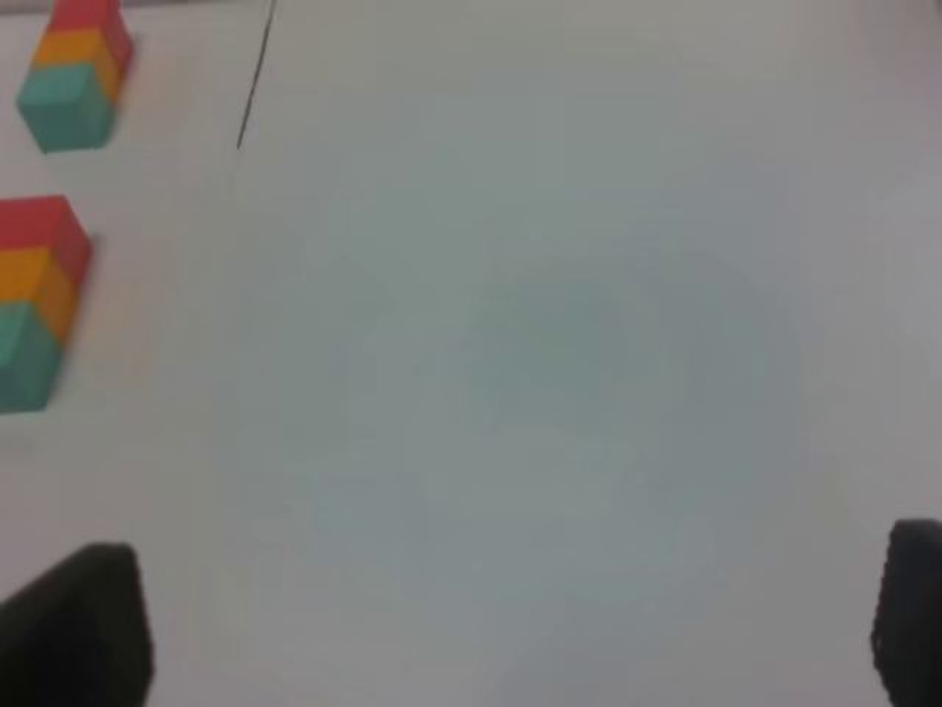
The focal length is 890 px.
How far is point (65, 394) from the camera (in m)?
0.44
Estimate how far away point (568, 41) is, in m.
0.63
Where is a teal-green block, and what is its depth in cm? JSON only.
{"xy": [64, 103], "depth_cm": 54.1}
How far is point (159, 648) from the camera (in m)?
0.36
